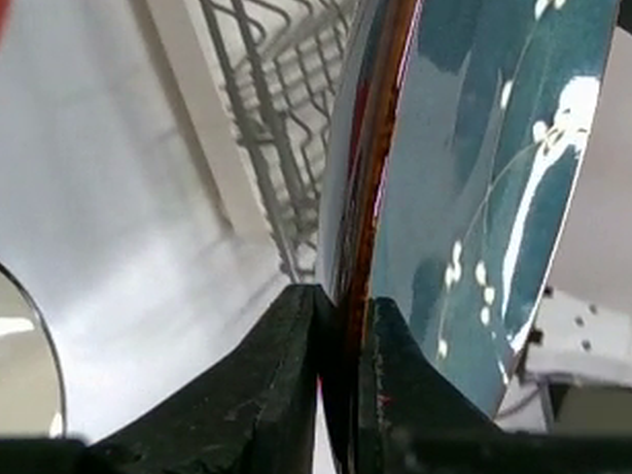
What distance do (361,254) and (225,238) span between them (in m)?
0.479

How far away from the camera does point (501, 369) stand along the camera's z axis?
25.4 cm

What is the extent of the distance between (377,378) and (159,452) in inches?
1.24

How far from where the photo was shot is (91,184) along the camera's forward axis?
495mm

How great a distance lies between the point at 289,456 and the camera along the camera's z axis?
0.264ft

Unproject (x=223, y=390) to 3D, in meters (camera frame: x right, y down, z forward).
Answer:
(-0.011, 0.018, 0.095)

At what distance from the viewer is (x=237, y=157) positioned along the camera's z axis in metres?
0.536

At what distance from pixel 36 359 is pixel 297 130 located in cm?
24.2

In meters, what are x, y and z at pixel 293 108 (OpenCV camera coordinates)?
(-0.015, -0.092, 0.578)

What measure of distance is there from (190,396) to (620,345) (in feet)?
2.034

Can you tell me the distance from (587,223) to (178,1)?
625 mm

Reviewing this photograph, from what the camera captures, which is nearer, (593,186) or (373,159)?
(373,159)

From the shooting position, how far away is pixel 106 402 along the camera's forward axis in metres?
0.503

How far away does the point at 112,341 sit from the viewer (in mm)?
508

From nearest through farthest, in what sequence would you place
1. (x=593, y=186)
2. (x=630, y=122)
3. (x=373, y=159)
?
(x=373, y=159), (x=630, y=122), (x=593, y=186)

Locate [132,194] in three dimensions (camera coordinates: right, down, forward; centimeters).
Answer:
(-11.5, -2.7, 52.1)

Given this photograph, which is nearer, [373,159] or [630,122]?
[373,159]

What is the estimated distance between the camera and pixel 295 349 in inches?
4.33

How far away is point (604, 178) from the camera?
2.982 feet

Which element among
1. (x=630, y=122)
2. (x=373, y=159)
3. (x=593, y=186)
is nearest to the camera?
(x=373, y=159)

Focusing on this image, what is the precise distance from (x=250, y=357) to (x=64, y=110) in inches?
16.04

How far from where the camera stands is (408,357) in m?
0.107
